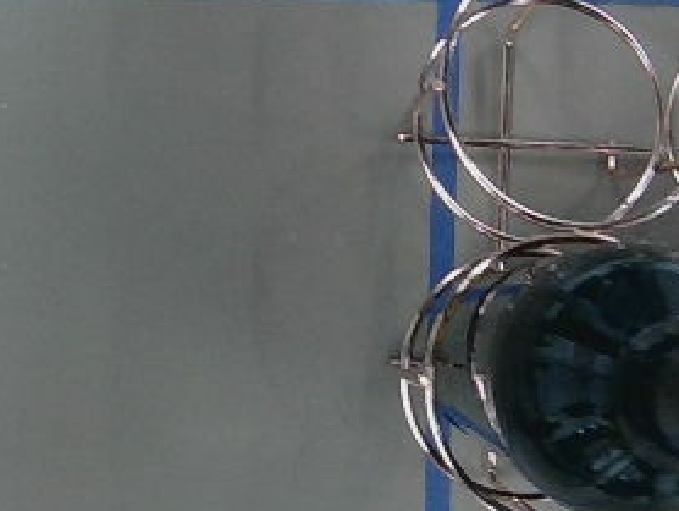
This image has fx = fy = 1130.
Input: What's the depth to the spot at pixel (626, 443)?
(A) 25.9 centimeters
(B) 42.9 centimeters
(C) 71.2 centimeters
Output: (A) 25.9 centimeters
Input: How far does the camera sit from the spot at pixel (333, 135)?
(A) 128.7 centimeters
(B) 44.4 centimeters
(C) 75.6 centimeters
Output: (B) 44.4 centimeters
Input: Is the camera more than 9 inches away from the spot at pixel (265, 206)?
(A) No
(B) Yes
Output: (B) Yes
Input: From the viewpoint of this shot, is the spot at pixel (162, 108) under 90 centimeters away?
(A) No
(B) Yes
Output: (B) Yes
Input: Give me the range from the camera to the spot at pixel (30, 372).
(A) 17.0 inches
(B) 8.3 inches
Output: (A) 17.0 inches
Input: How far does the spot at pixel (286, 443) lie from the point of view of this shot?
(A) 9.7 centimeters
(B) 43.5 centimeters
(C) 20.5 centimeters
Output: (B) 43.5 centimeters
